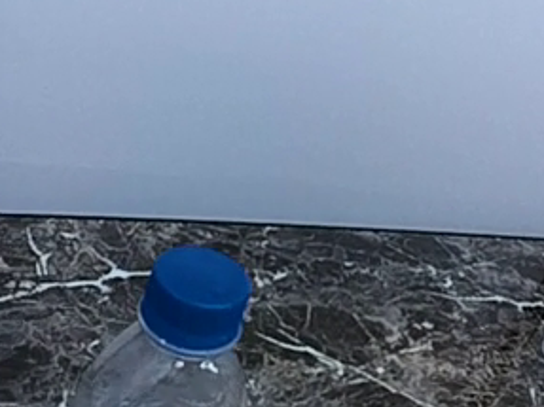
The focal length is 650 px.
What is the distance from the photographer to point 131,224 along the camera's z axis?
2.084 ft

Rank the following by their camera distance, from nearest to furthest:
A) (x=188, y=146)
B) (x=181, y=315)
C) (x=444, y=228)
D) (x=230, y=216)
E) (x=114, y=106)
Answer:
(x=181, y=315) → (x=114, y=106) → (x=188, y=146) → (x=230, y=216) → (x=444, y=228)

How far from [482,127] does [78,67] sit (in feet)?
1.662

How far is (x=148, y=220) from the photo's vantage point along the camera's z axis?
654mm

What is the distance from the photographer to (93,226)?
24.02 inches

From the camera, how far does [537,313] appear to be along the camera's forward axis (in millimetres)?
737

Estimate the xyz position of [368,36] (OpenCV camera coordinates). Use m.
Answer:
(0.100, -0.178, 0.673)

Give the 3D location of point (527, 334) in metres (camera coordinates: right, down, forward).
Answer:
(0.289, 0.145, 0.687)

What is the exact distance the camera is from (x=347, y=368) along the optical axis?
0.542 meters

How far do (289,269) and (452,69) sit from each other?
12.27 inches

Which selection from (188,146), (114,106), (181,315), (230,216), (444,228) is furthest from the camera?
(444,228)

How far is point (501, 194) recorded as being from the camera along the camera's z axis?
898mm

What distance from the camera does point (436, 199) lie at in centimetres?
84.6

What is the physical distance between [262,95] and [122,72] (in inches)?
5.87

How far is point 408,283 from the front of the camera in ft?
2.298

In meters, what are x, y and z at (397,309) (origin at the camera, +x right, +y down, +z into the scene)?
(0.127, 0.108, 0.649)

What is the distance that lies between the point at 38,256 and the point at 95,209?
0.387 feet

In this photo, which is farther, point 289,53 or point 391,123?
point 391,123

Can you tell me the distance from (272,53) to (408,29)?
16.0cm

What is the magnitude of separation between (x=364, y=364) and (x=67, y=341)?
254 millimetres

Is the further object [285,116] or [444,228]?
[444,228]

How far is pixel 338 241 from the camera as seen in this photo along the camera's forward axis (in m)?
0.732

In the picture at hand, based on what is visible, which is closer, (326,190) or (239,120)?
(239,120)
